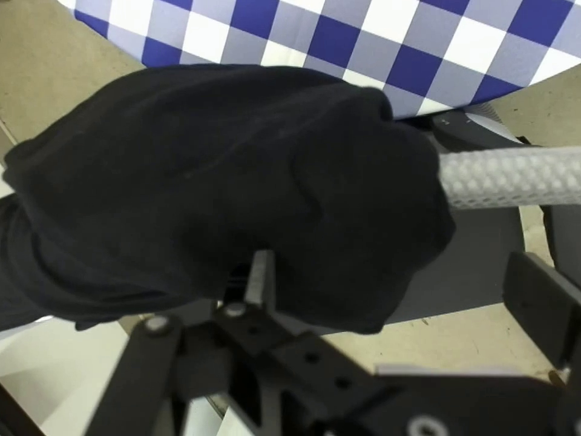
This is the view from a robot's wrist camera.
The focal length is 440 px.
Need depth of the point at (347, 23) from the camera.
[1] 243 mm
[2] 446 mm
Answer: 2
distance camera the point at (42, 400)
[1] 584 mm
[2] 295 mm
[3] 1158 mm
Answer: 3
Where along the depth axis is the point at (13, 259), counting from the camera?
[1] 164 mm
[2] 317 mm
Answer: 1
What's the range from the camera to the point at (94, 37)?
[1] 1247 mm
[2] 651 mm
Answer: 1
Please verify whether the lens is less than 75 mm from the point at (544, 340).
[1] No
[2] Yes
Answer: 1
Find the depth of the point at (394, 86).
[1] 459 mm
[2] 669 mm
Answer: 1
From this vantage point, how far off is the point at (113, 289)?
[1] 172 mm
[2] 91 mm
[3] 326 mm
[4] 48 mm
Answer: 1
